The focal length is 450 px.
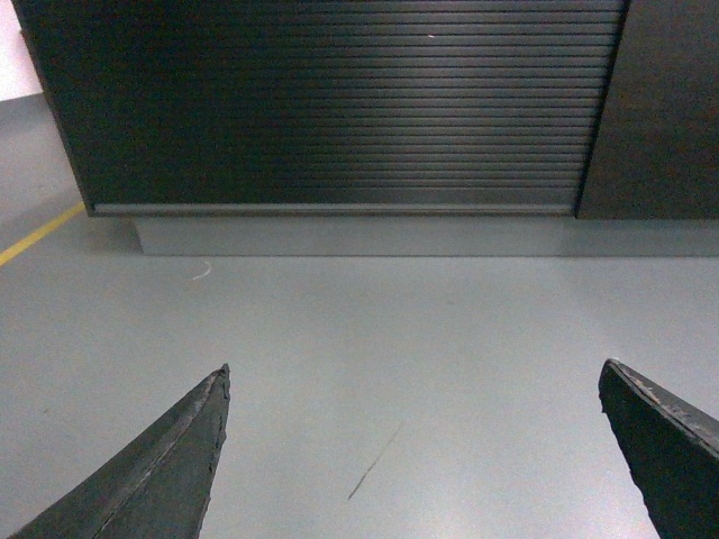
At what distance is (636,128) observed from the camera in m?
1.092

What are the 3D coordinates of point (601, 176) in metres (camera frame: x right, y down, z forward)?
(0.603, -0.261, 1.159)

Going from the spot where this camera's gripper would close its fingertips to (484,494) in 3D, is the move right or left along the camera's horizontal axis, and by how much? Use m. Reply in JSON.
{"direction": "right", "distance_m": 0.170}

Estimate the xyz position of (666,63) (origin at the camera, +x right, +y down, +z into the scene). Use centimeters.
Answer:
(68.0, -48.8, 102.3)

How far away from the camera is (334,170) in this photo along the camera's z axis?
118.2 cm

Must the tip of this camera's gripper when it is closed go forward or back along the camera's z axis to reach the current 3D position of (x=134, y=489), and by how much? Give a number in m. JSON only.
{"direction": "back", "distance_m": 0.033}

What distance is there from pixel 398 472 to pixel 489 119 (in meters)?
0.841

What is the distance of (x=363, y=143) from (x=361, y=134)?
0.023 meters

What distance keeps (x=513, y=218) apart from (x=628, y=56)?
49.5 cm

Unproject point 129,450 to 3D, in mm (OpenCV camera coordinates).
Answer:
(-39, 28, 73)

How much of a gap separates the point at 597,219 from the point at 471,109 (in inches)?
19.28

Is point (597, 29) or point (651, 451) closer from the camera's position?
point (651, 451)

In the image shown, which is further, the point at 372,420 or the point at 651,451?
the point at 372,420

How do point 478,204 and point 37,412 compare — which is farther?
point 478,204

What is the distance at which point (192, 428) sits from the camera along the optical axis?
8.1cm

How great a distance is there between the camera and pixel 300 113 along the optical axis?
3.639ft

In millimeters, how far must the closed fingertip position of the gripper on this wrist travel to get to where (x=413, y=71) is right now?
1071

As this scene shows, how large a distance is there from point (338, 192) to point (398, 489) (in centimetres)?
76.6

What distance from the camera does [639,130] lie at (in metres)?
1.094

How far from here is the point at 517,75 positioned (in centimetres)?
104.5

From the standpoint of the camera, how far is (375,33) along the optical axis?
3.281 feet

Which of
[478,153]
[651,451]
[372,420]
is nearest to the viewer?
[651,451]

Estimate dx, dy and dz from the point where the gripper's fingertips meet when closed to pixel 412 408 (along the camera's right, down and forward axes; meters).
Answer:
(0.079, 0.229, 0.770)

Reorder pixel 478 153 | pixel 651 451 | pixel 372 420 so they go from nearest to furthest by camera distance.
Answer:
pixel 651 451 < pixel 372 420 < pixel 478 153

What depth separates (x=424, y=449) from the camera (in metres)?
0.786

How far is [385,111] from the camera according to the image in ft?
3.639

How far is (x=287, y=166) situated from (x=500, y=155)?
551 millimetres
